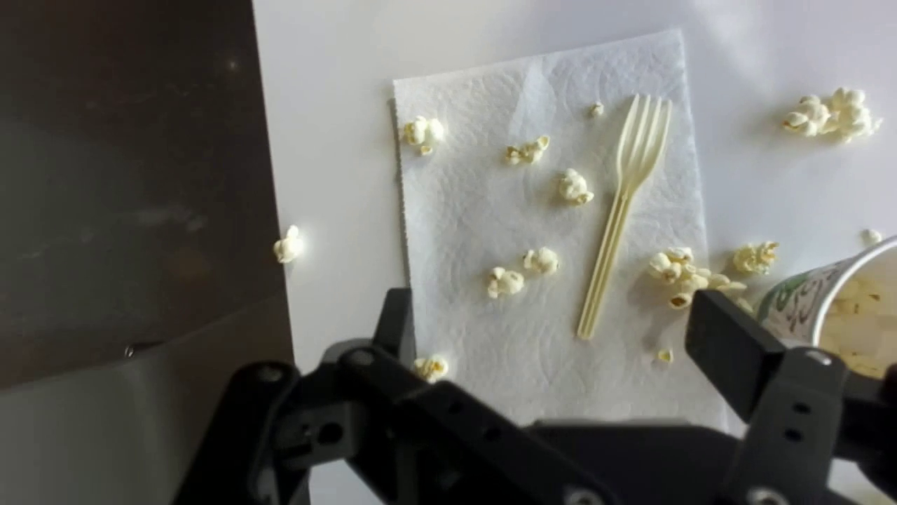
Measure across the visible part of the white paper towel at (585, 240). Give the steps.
Physical span ≈ 17.9 cm
Edges: (409, 259), (704, 228)
Span in pixels = √((704 − 409)² + (259 − 228)²) = 297 px
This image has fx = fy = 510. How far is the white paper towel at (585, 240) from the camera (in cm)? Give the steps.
Distance = focal length × physical span ÷ span in pixels = 510 × 17.9 ÷ 297 = 30.7 cm
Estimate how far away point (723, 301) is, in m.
0.14
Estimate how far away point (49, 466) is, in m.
0.59
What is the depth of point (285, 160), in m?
0.36
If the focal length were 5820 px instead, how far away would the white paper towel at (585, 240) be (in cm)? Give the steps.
Distance = focal length × physical span ÷ span in pixels = 5820 × 17.9 ÷ 297 = 350.8 cm
